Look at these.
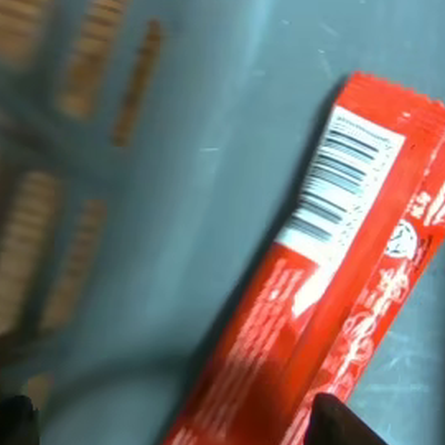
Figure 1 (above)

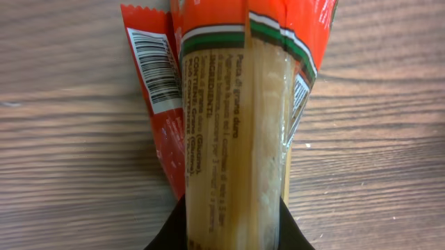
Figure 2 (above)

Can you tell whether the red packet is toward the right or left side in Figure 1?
Right.

